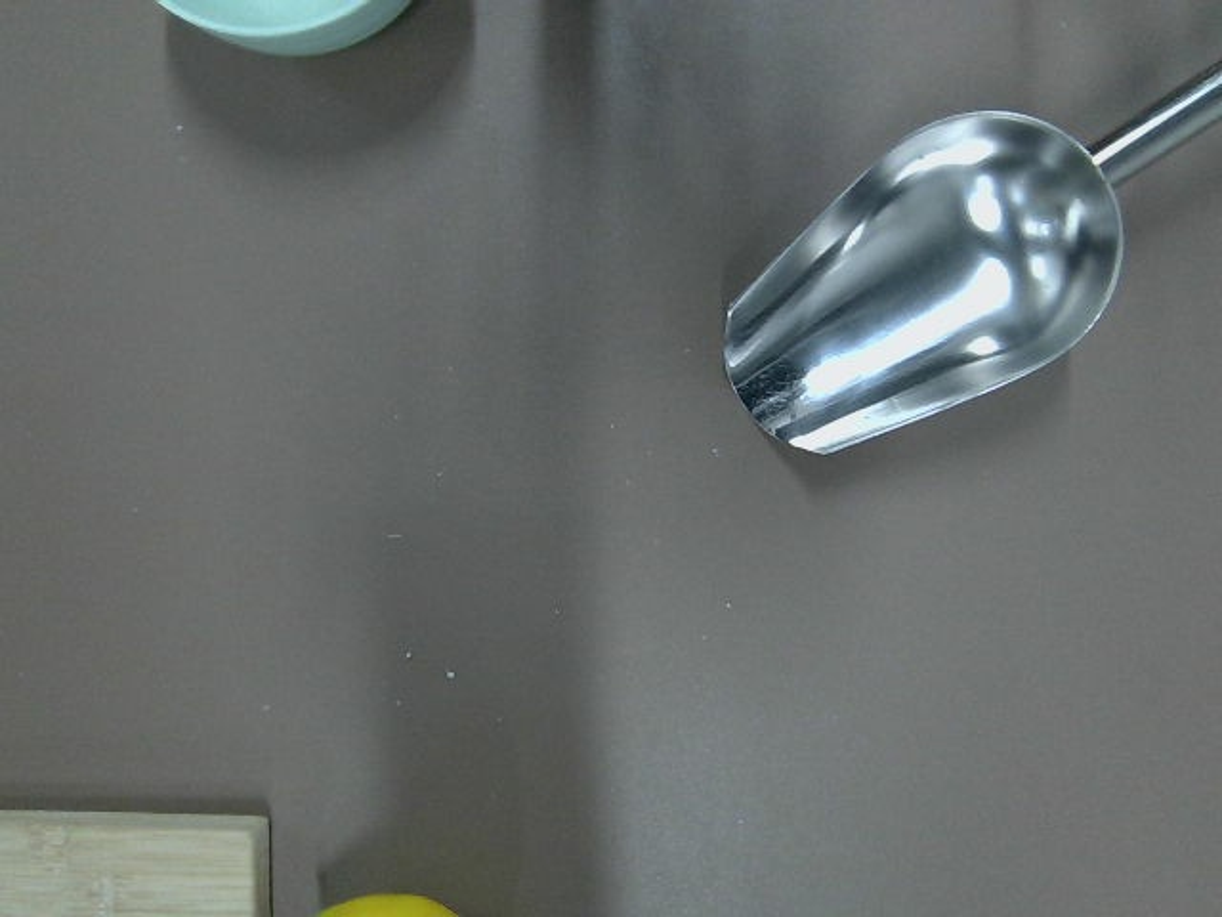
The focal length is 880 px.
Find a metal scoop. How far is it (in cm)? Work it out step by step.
Position in the image: (965, 262)
Edge pixels: (934, 123), (1037, 368)
Size in pixels = sqrt((1037 - 934)^2 + (368 - 123)^2) = 266 px
Real size ≈ 9.9 cm
Distance from the camera = focal length * real size / size in pixels = 880 * 9.9 / 266 = 32.8 cm
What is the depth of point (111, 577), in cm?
37.5
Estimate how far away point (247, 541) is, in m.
0.37
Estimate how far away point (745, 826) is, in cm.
35.6
